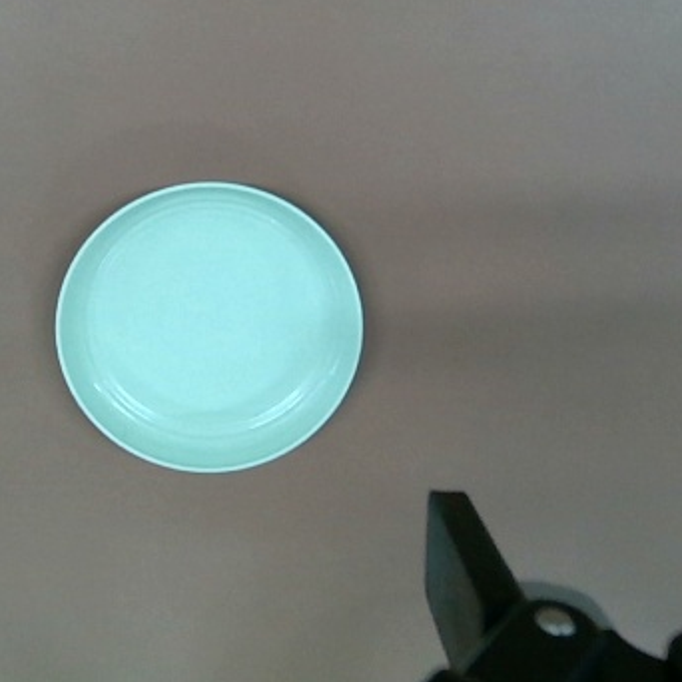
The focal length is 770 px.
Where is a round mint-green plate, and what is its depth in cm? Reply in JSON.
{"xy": [210, 328], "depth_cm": 51.8}
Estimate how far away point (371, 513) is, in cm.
55.7
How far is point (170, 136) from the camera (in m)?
0.493
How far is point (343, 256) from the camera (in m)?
0.514
